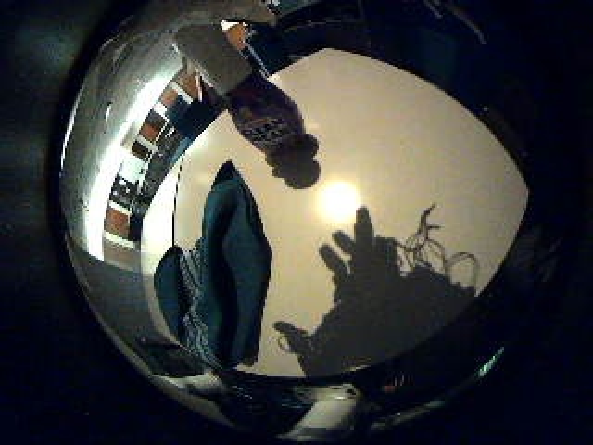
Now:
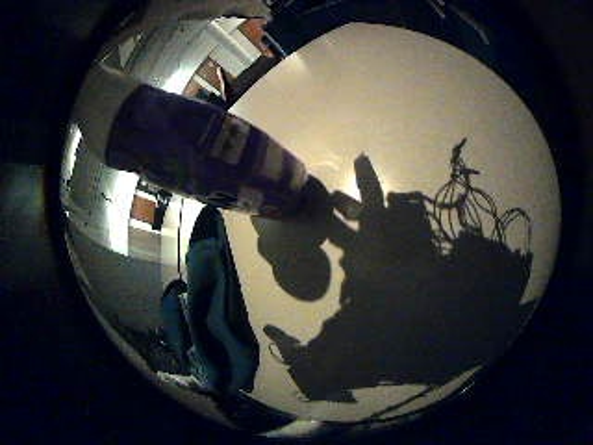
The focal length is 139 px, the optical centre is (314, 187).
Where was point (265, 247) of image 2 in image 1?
[279, 172]
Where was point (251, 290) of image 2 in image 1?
[267, 203]
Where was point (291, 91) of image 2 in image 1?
hidden
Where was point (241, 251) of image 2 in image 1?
[259, 183]
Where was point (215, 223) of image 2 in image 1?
[234, 175]
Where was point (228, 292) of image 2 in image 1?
[249, 208]
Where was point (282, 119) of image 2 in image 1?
hidden
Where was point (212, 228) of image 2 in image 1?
[231, 178]
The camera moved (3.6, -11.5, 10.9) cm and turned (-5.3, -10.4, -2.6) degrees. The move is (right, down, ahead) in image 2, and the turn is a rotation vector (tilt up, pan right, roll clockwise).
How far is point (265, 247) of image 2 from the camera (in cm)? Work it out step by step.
Same point in image 1: (279, 172)
Lens distortion: small
Corrected for the turn = (279, 172) rotated by (5.3, 10.4, 2.6) degrees = (306, 158)
Disparity in y = 158 − 247 = -89 px
Pixels from centre = 158 − 187 = -29 px
Depth = (focal length × move down − pixels from centre × move ahead) / disparity = (139 × (-11.5) − (-29) × 10.9) / (-89) = (-1598.5 − (-316.1)) / (-89) = -1282.4 / (-89) = 14.4 cm
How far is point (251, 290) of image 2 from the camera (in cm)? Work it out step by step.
Same point in image 1: (267, 203)
Lens distortion: too large to triangulate
Depth ≈ 12.8 cm
